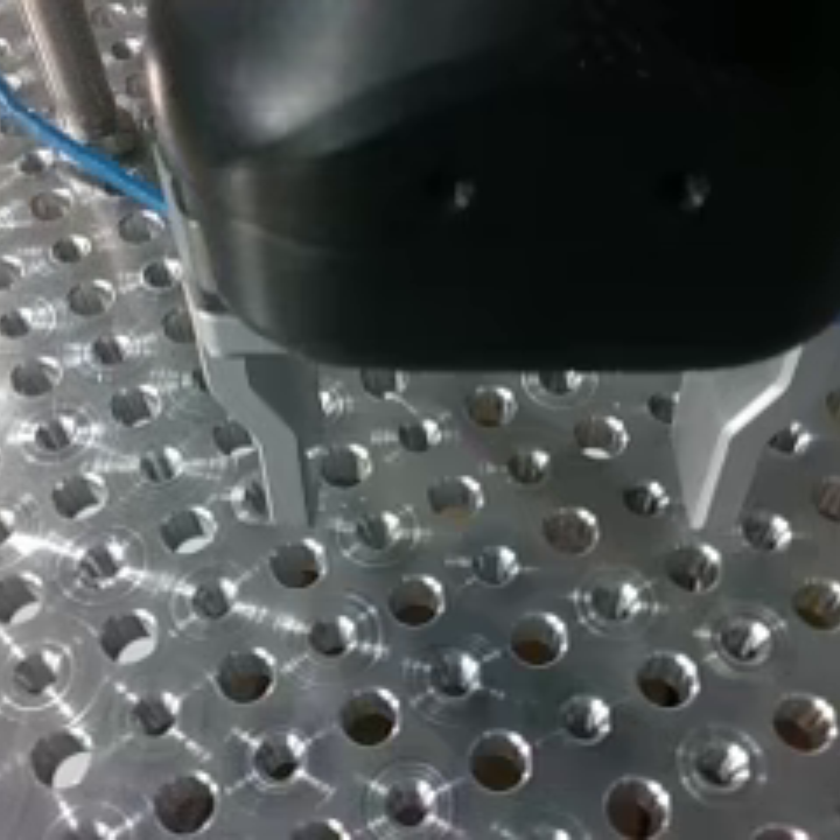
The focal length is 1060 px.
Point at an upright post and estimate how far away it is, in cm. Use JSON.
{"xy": [71, 82], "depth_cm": 20.9}
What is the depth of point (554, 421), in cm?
18.7
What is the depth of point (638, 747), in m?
0.155
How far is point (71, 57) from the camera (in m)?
0.205
